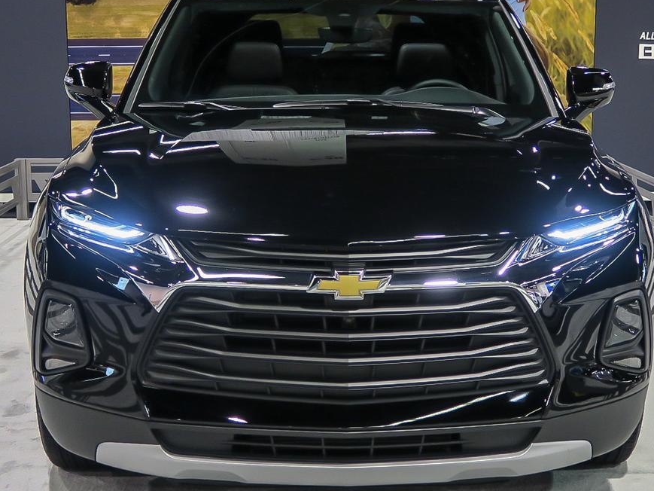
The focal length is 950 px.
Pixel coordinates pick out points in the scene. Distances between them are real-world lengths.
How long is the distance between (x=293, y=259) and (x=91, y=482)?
1.21m

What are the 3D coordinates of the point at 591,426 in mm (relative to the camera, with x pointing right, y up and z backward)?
(639, -438, -2283)

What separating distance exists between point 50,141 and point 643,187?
489 centimetres

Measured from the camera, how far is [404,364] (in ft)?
6.97

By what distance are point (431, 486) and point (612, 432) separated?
0.66 metres

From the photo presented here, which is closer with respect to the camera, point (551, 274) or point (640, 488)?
point (551, 274)

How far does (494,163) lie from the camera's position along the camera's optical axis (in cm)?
241

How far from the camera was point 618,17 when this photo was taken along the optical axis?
7646 mm

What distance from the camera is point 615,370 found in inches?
89.4

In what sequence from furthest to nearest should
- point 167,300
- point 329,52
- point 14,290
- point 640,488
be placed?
point 14,290, point 329,52, point 640,488, point 167,300

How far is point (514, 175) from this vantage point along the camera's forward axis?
7.72 feet

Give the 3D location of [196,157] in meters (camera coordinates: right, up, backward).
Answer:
(-0.33, 0.22, -2.42)

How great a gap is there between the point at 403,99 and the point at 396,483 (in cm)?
143

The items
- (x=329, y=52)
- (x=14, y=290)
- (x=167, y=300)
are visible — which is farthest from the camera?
(x=14, y=290)

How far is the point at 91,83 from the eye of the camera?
130 inches

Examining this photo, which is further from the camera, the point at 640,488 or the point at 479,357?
the point at 640,488

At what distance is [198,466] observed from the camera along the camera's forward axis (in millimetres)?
2188

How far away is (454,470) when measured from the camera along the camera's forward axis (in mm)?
2182

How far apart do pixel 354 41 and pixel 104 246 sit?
66.8 inches

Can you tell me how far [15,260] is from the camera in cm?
600

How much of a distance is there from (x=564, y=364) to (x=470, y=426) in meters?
0.26

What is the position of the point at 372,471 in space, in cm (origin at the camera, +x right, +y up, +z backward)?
(11, -52, -217)
